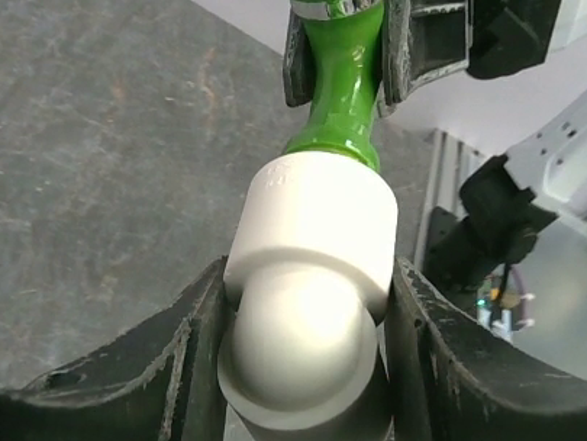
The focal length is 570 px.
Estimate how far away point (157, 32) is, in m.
0.713
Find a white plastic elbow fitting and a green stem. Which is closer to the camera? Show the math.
White plastic elbow fitting: at (302, 374), depth: about 10.7 cm
Green stem: at (344, 44), depth: about 16.5 cm
Compare the depths: 10.7 < 16.5
Answer: white plastic elbow fitting
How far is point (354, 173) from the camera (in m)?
0.124
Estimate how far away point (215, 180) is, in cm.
57.6
